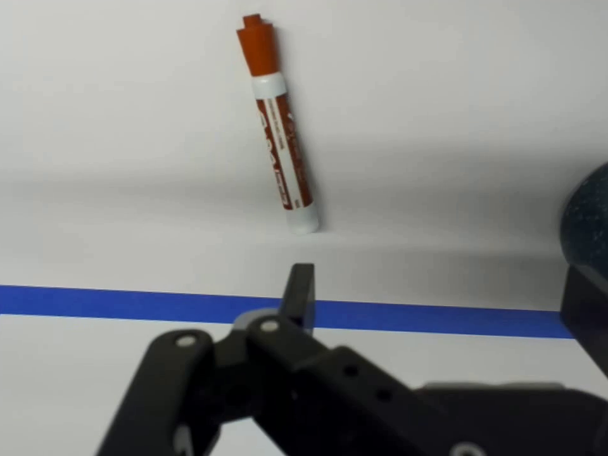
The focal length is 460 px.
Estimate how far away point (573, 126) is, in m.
0.27
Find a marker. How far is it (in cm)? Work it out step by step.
Location: (255, 35)
Edges: (263, 128), (293, 120)
Size in the image = sqrt((293 - 263)**2 + (128 - 120)**2) = 31 px
Physical size ~ 1.7 cm
Distance = focal length * physical size / size in the image = 460 * 1.7 / 31 = 25.2 cm
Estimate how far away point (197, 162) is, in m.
0.27
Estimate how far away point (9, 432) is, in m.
0.36
